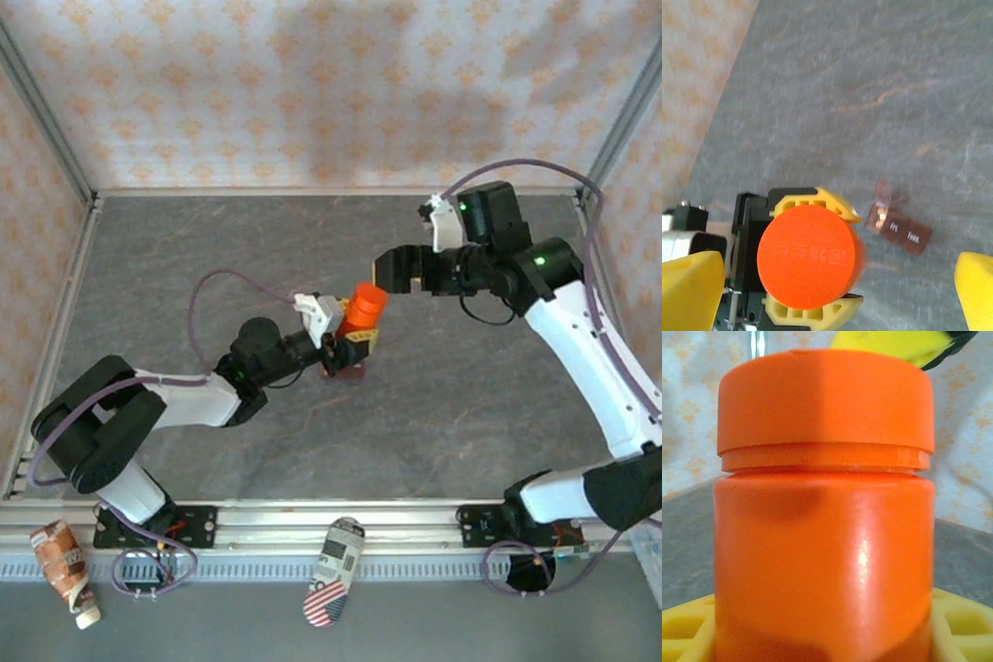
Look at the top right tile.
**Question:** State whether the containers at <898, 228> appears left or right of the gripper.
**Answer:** My answer: right.

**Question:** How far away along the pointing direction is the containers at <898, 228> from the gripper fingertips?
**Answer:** 21.2cm more.

